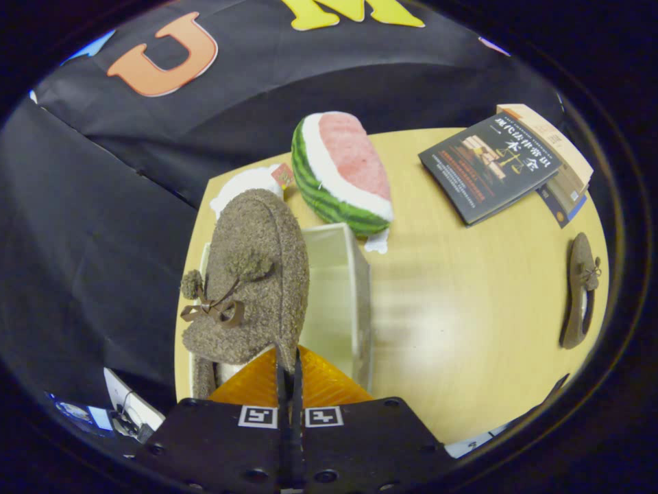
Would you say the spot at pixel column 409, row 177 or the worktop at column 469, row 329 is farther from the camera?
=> The spot at pixel column 409, row 177.
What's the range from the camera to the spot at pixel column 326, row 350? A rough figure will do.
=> 12 inches.
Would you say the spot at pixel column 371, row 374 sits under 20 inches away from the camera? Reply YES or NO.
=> YES.
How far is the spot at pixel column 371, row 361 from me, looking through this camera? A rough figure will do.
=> 12 inches.
